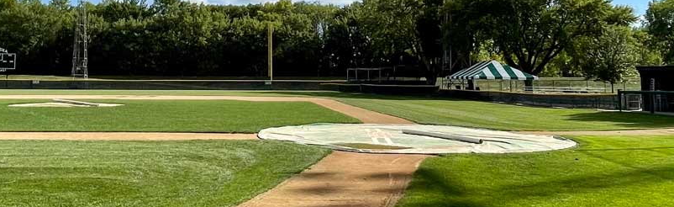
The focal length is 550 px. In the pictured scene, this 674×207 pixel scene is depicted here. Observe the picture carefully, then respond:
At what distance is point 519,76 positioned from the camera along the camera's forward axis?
38201 millimetres

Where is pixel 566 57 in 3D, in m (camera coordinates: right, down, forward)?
(23.14, -4.79, 60.62)

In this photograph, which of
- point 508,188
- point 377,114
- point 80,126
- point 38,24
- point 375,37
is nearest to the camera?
point 508,188

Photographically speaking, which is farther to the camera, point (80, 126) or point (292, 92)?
point (292, 92)

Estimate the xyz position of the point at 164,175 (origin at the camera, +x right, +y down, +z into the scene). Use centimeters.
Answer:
(-250, 104, 777)

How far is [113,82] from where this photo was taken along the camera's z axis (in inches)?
1978

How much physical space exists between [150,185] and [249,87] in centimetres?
4680

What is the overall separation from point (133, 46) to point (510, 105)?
52.9 meters

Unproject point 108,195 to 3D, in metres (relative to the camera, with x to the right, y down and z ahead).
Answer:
(-2.71, 1.10, 6.31)

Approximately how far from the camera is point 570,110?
26930 mm

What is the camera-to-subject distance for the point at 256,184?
7.43 metres

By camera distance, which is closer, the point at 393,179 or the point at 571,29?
the point at 393,179

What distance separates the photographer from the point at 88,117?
17.7m

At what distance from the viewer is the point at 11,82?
47700mm

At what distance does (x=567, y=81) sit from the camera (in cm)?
5399

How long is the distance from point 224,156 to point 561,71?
75713 mm

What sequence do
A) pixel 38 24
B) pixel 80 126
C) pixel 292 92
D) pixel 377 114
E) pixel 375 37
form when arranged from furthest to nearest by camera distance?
pixel 38 24, pixel 375 37, pixel 292 92, pixel 377 114, pixel 80 126

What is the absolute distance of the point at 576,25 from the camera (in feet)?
149

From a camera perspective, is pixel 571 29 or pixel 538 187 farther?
pixel 571 29

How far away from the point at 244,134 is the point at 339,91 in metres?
36.5

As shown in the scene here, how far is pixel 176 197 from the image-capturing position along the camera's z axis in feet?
21.2

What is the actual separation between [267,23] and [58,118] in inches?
2225

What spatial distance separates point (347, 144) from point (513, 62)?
135 feet
